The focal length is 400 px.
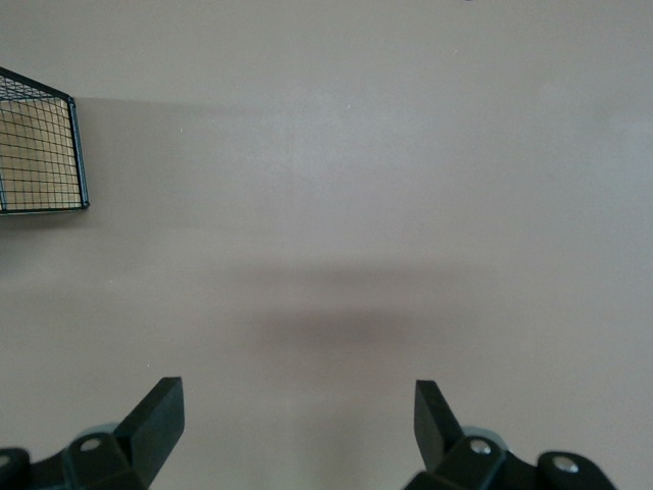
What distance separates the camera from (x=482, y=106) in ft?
1.804

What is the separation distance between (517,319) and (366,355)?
23.4 centimetres

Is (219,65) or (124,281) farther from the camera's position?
(124,281)

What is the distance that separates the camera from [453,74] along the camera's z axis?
54.4 cm

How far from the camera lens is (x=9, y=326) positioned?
592mm

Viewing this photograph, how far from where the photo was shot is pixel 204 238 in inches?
22.64

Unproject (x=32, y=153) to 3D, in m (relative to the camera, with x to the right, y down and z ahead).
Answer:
(-0.413, -0.129, 0.544)

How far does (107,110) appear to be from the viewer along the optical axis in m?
0.550

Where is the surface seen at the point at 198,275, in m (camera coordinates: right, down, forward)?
(-0.193, 0.042, 0.582)

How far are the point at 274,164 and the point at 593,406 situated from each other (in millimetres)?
613

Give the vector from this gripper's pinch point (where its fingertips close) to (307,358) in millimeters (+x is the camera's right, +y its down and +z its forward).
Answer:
(-22, 111, 436)

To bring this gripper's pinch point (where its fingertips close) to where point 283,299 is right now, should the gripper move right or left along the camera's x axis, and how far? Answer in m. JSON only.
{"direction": "left", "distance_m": 0.057}

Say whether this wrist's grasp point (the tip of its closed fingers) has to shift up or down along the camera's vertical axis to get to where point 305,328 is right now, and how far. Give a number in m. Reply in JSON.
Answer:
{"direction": "down", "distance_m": 0.063}

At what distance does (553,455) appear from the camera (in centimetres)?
10.1

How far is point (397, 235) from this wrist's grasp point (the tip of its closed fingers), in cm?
43.1

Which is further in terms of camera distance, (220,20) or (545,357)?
(545,357)

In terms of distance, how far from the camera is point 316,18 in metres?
0.534

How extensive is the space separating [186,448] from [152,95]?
1.759 ft

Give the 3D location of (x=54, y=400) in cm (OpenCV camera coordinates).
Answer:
(-42.7, 24.0, 60.8)

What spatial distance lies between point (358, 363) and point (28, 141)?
1.862 ft

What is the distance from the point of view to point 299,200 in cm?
56.7

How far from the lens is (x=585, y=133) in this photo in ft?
1.819

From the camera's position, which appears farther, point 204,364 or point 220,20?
point 204,364

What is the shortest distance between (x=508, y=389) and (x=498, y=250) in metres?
0.219

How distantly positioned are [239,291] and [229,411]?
0.194 meters
